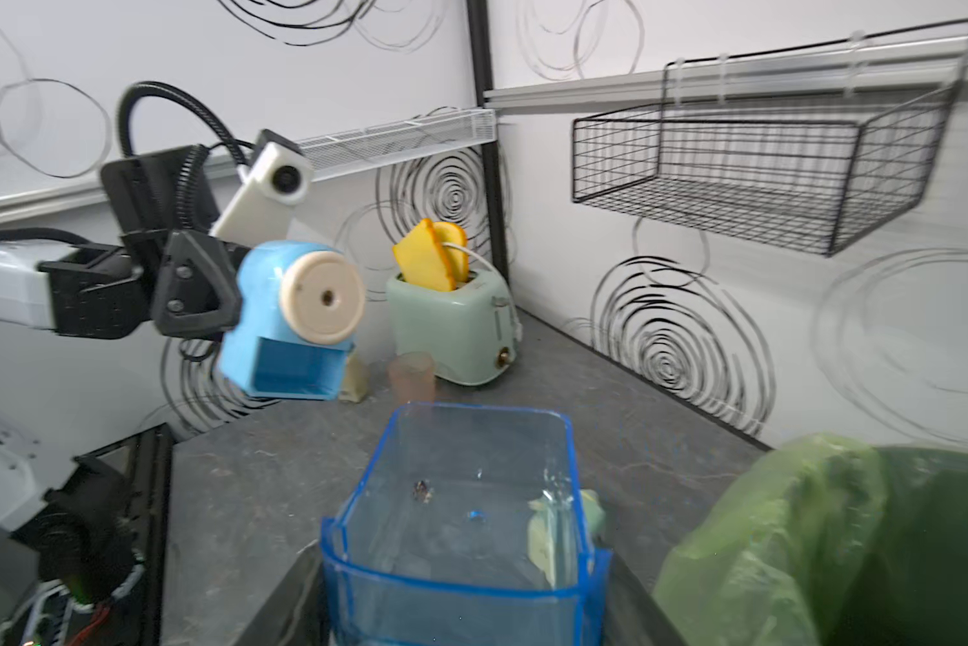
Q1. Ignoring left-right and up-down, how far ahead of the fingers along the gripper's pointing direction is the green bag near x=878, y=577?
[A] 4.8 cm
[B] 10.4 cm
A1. [B]

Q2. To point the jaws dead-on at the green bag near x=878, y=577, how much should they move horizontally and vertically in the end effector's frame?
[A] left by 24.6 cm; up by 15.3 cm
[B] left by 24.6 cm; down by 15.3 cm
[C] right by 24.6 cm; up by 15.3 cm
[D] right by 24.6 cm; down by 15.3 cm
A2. [D]

